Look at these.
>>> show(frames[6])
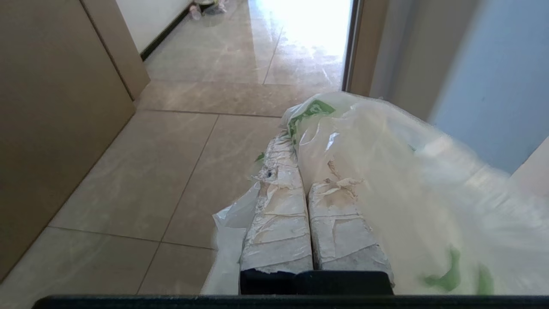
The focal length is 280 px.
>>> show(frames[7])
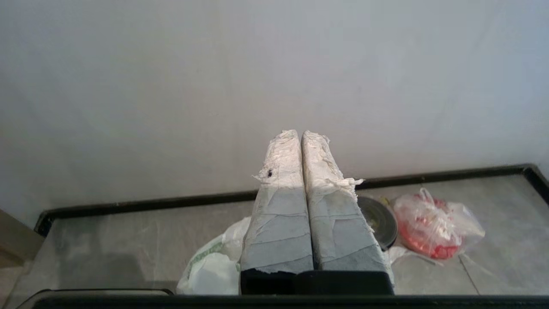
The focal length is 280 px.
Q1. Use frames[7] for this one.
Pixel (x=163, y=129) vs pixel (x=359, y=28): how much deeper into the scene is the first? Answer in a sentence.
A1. Pixel (x=163, y=129) sits 13.5cm further back.

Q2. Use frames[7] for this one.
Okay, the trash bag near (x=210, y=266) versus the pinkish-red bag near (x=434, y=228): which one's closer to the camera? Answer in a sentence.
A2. That's the trash bag.

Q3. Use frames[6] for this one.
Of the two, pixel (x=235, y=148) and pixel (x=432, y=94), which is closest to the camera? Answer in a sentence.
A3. Pixel (x=432, y=94) is closest.

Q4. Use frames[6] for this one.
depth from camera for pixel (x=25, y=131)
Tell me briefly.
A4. Depth: 81.2cm.

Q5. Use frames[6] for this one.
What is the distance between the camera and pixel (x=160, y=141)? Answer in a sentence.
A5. It's roughly 115.7cm from the lens.

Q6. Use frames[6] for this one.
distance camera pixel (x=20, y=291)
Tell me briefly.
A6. 76.6cm from the camera.

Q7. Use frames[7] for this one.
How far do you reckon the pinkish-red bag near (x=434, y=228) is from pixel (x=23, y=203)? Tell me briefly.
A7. Roughly 116.0cm in a straight line.

